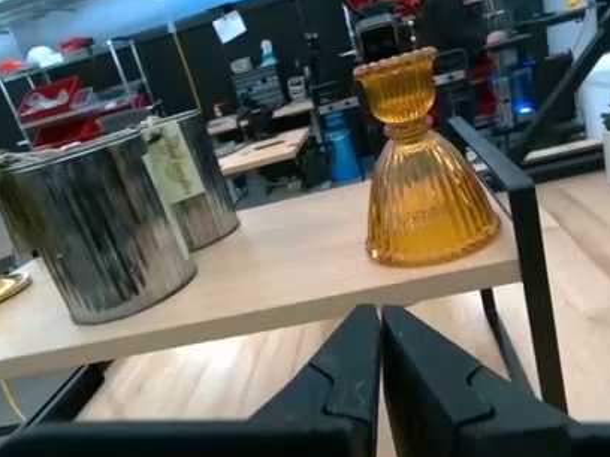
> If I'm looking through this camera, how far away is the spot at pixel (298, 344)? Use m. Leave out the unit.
0.473
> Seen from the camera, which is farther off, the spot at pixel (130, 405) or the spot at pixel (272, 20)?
spot at pixel (272, 20)
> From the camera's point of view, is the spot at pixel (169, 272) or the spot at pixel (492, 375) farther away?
spot at pixel (169, 272)
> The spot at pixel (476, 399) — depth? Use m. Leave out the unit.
0.061
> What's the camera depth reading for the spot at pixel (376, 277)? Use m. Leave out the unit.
0.224
